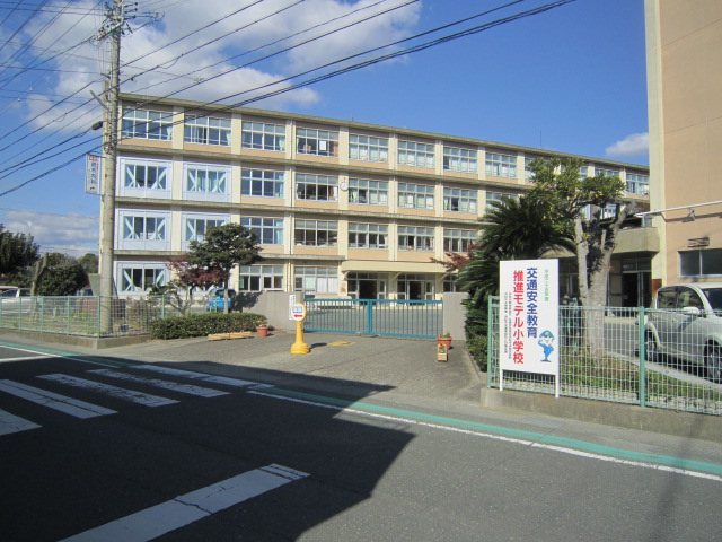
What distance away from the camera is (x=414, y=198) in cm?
4491

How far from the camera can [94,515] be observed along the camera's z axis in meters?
4.04

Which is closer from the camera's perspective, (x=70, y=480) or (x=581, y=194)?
(x=70, y=480)

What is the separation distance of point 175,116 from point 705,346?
3784 cm

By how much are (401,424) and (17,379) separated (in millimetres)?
8322

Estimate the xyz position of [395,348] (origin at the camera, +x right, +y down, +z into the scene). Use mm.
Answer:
(942, 2115, 13812)

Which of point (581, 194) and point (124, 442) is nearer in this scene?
point (124, 442)

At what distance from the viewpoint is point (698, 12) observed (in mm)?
18656

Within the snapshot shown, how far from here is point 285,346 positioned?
15227 millimetres

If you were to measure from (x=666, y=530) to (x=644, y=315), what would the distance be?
362cm

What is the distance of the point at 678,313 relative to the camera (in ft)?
22.2

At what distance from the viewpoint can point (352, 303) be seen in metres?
17.0

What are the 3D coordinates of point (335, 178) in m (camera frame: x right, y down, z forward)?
(-2.11, -7.66, 42.03)

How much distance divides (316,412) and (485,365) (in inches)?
153

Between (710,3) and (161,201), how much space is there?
109 ft

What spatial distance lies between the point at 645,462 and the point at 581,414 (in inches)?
65.4

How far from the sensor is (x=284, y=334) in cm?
1794

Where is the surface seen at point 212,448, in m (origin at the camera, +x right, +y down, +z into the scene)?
(-1.69, 2.02, 5.75)

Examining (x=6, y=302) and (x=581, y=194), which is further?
(x=6, y=302)

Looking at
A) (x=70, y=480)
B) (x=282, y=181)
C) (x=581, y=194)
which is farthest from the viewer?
(x=282, y=181)

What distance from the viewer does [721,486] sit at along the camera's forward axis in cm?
475

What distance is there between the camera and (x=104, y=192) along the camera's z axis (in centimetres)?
1819

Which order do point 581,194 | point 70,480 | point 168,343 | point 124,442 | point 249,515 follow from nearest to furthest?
point 249,515 < point 70,480 < point 124,442 < point 581,194 < point 168,343
